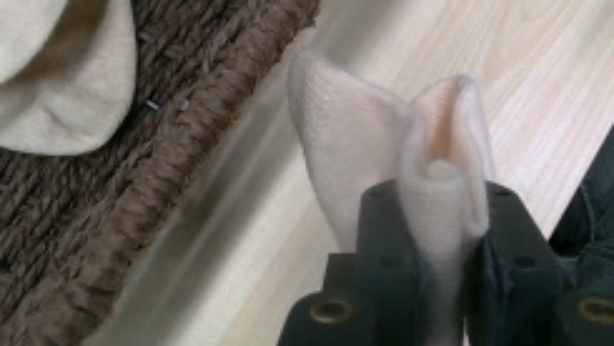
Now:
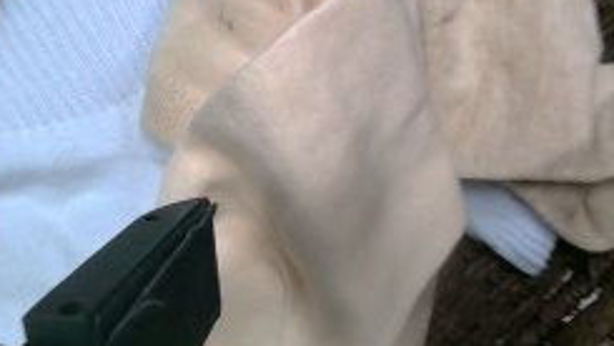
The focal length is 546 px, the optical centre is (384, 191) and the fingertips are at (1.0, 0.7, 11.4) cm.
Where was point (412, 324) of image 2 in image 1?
[114, 39]
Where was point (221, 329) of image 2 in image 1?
out of view
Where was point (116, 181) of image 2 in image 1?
out of view
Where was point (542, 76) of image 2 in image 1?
out of view
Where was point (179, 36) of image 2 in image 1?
out of view
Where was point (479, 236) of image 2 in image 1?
out of view
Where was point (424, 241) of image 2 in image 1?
out of view
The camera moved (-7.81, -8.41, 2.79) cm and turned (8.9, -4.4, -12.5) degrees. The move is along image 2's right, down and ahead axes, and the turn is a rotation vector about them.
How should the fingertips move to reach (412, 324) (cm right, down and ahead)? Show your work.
Same point in image 1: (114, 39)
Lens distortion: small
With the camera's turn undone = (114, 39) rotated by (-8.9, 4.4, 12.5) degrees = (200, 84)
Disparity in y = 84 − 324 = -240 px
Pixels from centre = 84 − 191 = -107 px
Depth = (focal length × move down − pixels from centre × move ahead) / disparity = (546 × (-8.41) − (-107) × 2.79) / (-240) = (-4591.86 − (-298.53)) / (-240) = -4293.33 / (-240) = 17.9 cm
Right of the camera = (x − centre x) × depth / focal length = (412 − 384) × 17.9 / 546 = 0.9 cm
Down from the camera = (y − centre y) × depth / focal length = (324 − 191) × 17.9 / 546 = 4.4 cm
From the fingertips = (right, down, depth) − fingertips = (0.9, 4.4, 17.9) − (1.0, 0.7, 11.4) = (-0.1, 3.7, 6.5) cm
Between the fingers? no
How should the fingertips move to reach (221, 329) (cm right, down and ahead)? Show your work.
Same point in image 1: out of view, so can't triangulate
Depth ≈ 14.8 cm
Right of the camera = (x − centre x) × depth / focal length = (221 − 384) × 14.8 / 546 = -4.4 cm
Down from the camera = (y − centre y) × depth / focal length = (329 − 191) × 14.8 / 546 = 3.7 cm
From the fingertips = (right, down, depth) − fingertips = (-4.4, 3.7, 14.8) − (1.0, 0.7, 11.4) = (-5.4, 3.0, 3.4) cm
Between the fingers? no
